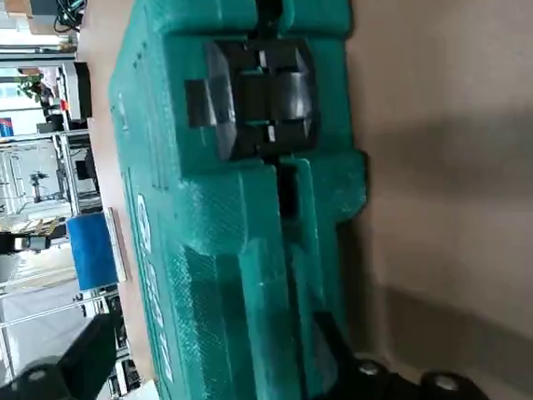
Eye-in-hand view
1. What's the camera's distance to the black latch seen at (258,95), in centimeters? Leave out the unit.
13.9
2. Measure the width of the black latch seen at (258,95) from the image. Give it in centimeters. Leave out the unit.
5.2
